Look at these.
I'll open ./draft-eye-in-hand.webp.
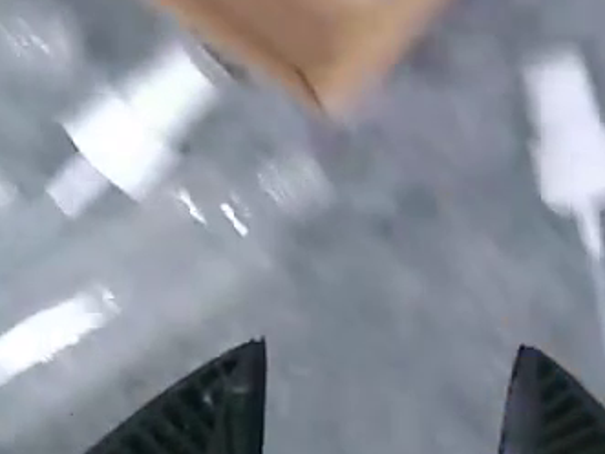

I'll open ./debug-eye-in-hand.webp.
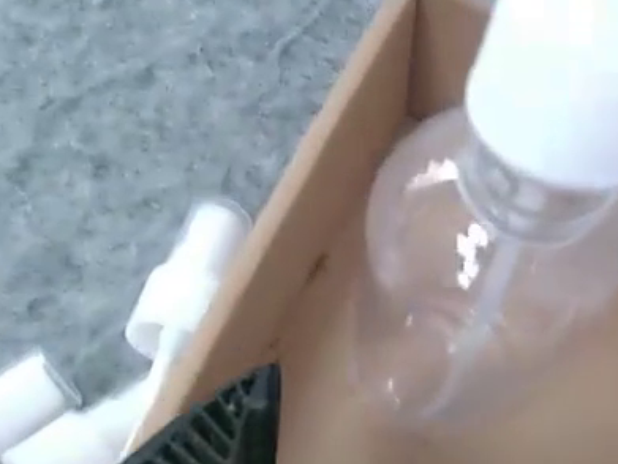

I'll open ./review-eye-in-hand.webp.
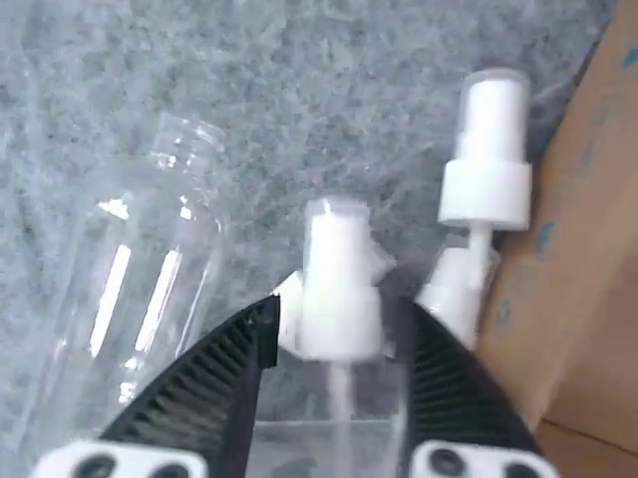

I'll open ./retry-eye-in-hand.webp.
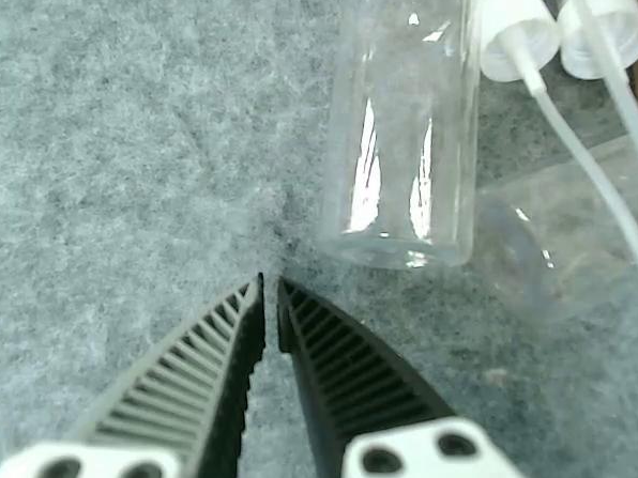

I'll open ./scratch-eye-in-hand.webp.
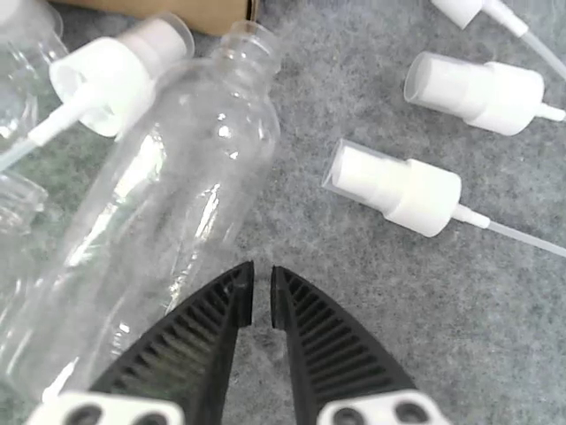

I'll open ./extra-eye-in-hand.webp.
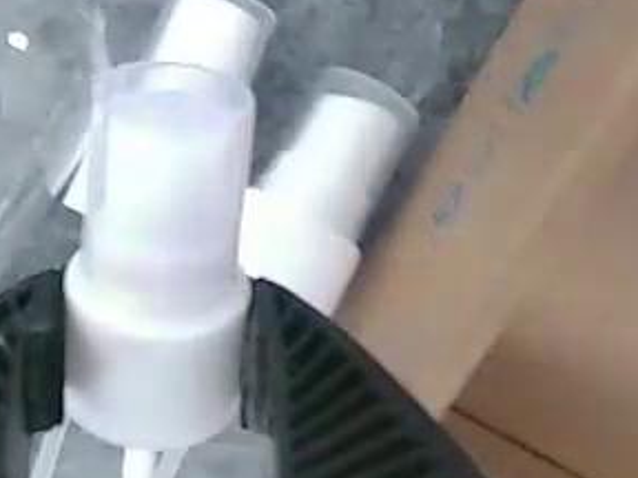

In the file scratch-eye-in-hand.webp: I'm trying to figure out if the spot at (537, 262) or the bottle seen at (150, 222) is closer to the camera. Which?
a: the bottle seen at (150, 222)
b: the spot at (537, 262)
a: the bottle seen at (150, 222)
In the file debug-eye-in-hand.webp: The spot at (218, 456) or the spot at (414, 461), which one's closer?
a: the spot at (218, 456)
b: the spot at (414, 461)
a: the spot at (218, 456)
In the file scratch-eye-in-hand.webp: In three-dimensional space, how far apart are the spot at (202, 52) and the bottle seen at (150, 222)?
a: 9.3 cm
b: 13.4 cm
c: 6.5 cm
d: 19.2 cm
c: 6.5 cm
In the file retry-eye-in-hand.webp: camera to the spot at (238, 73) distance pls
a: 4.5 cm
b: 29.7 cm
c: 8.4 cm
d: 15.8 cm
d: 15.8 cm
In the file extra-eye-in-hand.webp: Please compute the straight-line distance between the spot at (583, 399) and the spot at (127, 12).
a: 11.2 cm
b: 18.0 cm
a: 11.2 cm
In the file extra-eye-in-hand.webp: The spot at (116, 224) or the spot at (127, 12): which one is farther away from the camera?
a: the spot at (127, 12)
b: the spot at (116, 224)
a: the spot at (127, 12)
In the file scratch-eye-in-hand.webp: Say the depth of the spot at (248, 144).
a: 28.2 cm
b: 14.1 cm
b: 14.1 cm
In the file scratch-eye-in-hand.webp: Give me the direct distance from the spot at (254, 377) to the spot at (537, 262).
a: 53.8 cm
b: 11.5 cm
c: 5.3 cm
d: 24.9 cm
b: 11.5 cm
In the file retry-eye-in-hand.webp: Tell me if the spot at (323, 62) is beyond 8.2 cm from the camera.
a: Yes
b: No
a: Yes
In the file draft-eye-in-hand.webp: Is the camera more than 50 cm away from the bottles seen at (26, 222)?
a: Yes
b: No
b: No
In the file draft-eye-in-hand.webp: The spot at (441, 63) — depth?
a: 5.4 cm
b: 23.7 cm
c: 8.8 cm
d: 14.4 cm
b: 23.7 cm
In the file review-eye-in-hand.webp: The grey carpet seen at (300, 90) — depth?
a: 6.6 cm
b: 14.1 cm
b: 14.1 cm
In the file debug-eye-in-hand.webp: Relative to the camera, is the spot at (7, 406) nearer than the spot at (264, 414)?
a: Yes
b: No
b: No
